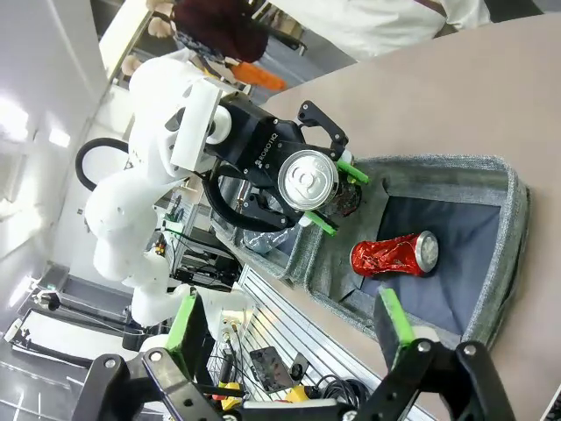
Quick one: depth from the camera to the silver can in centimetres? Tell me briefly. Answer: Looks like 29.2 centimeters.
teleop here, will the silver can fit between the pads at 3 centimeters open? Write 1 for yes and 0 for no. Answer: 0
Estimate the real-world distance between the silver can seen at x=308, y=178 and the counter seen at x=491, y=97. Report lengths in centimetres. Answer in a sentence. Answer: It's about 32.7 centimeters.
